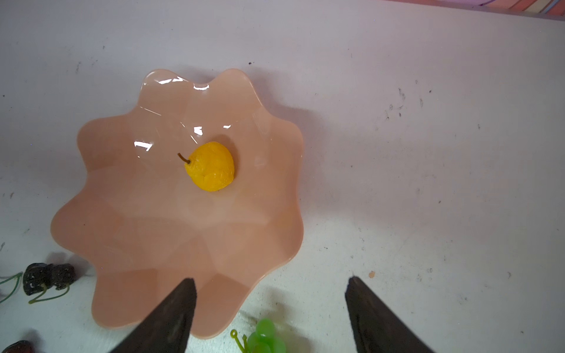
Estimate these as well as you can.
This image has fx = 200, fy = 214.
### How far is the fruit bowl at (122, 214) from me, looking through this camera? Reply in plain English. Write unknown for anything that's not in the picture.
The fruit bowl at (122, 214) sits about 23.1 centimetres away.

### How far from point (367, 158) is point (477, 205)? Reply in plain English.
About 13.2 centimetres, straight-line.

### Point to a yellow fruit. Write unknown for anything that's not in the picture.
(211, 166)

